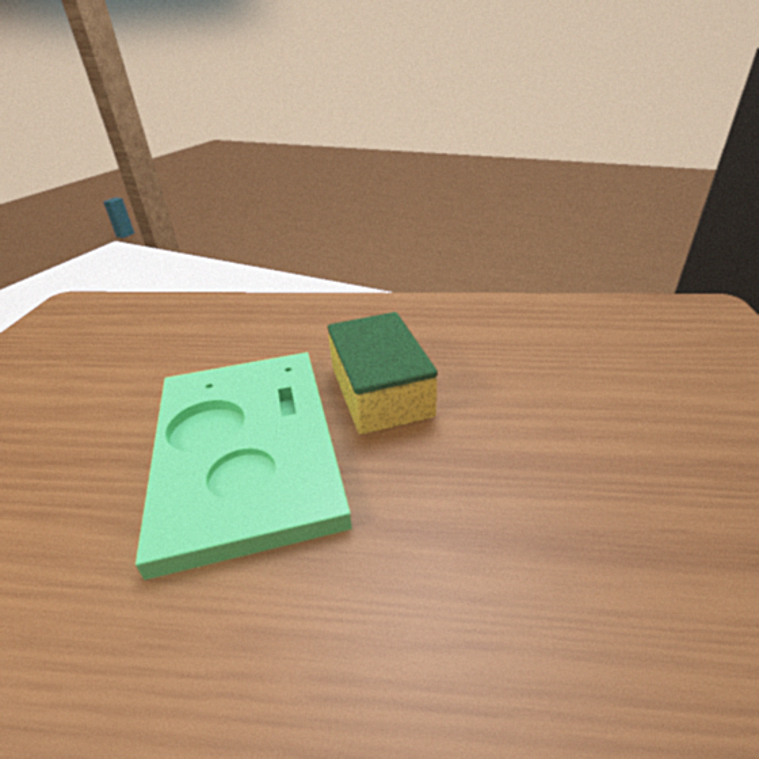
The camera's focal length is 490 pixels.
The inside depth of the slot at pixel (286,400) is 1.2 centimeters.
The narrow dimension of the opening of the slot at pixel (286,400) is 1.0 centimeters.
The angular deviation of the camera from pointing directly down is 54°.
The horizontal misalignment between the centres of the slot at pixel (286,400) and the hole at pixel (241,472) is 6.9 centimeters.
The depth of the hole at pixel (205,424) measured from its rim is 0.9 centimeters.
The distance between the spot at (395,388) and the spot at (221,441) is 12.1 centimeters.
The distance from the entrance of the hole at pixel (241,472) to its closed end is 0.6 centimeters.
